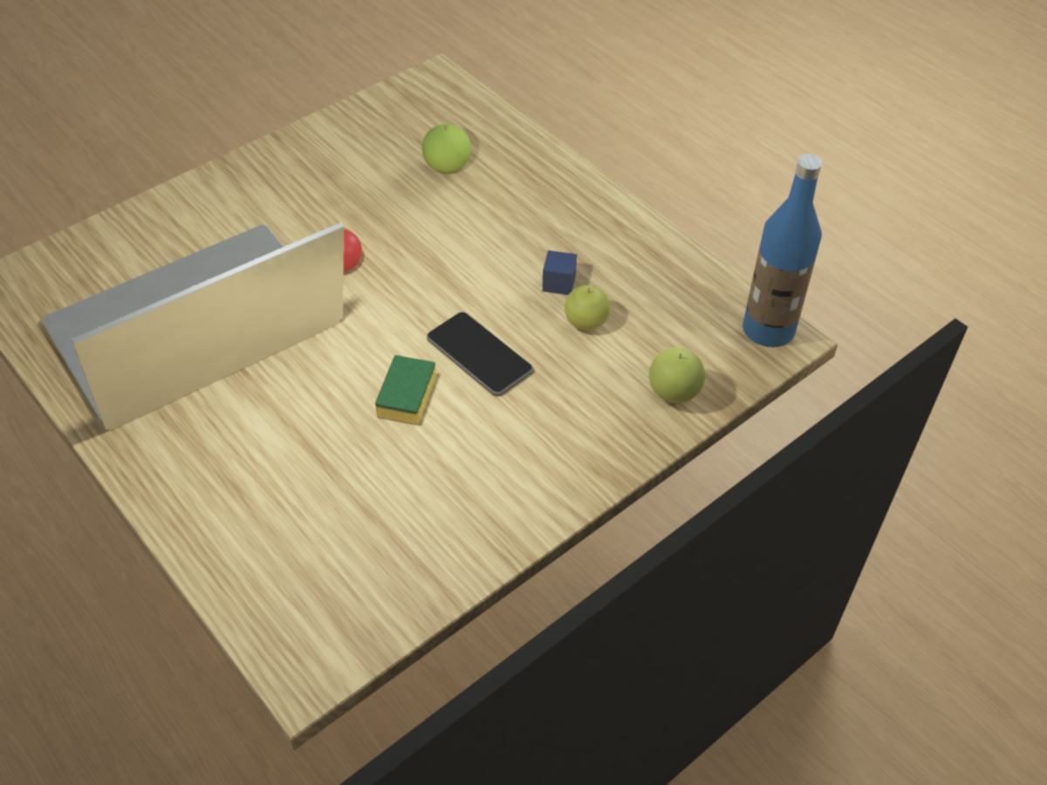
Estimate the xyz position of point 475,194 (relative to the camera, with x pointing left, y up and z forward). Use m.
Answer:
(0.077, 0.314, 1.869)

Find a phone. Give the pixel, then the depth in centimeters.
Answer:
(480,353), 164.2 centimeters

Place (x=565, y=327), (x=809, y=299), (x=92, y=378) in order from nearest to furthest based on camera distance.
1. (x=92, y=378)
2. (x=565, y=327)
3. (x=809, y=299)

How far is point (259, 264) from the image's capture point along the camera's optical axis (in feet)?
4.763

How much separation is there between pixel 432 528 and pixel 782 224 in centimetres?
59.2

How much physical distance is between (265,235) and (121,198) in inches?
48.24

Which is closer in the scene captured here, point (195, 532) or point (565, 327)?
point (195, 532)

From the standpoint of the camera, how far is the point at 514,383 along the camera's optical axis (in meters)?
1.609

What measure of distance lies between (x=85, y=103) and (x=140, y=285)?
160.4 cm

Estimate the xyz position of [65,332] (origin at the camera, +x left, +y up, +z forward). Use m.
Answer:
(0.645, 0.084, 1.656)

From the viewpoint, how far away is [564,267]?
1.703 m

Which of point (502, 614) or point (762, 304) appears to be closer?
point (762, 304)

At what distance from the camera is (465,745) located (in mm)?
1194

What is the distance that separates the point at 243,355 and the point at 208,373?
0.172ft

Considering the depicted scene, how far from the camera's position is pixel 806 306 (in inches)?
103.50

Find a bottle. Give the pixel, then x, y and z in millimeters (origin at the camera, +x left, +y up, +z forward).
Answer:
[785,262], at (-343, 171, 1540)

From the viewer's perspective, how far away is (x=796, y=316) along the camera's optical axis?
1.628 m

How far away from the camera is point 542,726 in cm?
132.1

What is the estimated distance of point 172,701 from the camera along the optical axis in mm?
2013
